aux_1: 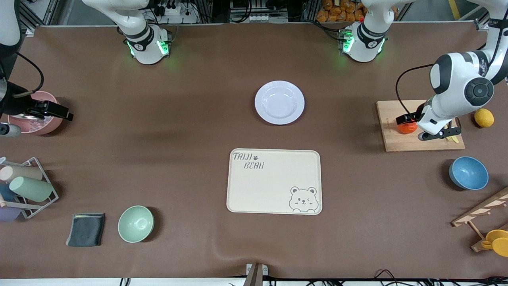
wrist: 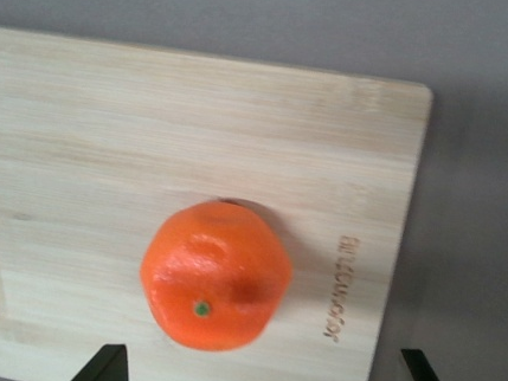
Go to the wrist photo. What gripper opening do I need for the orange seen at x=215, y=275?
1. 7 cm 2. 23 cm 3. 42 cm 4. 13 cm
1
